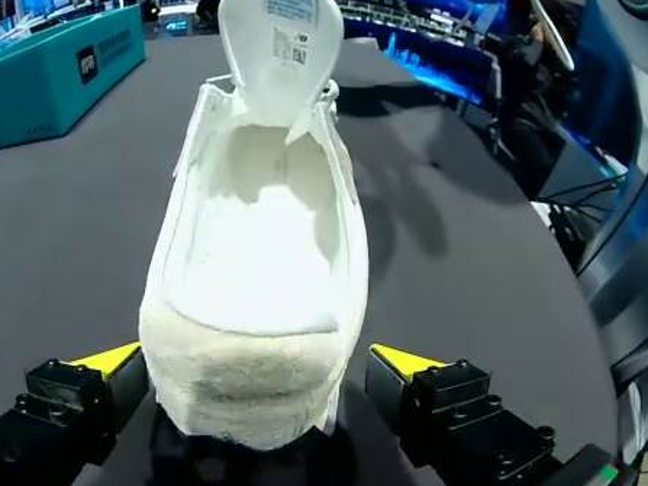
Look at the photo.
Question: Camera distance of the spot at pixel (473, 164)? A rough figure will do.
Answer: Around 36 cm

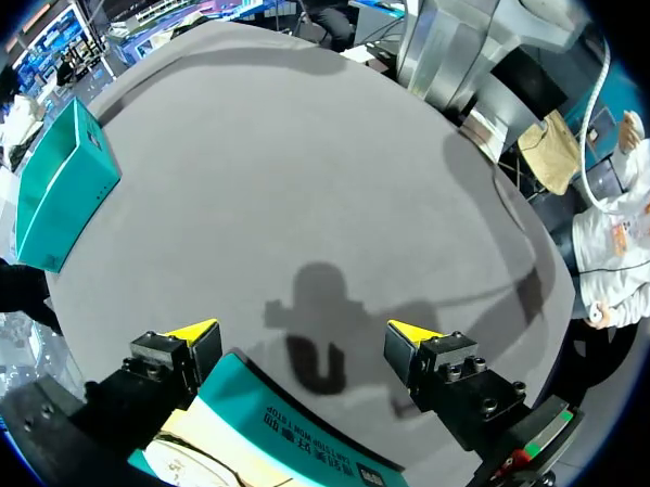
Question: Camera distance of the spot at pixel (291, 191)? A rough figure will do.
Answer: Around 34 cm

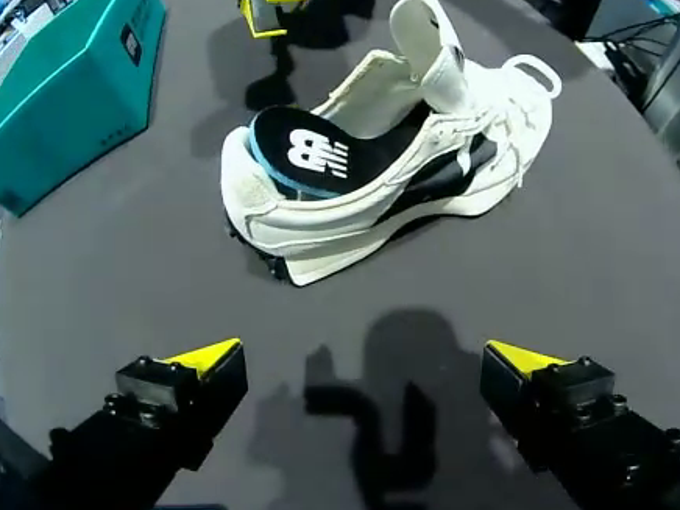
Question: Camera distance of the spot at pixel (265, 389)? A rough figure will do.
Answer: Around 23 cm

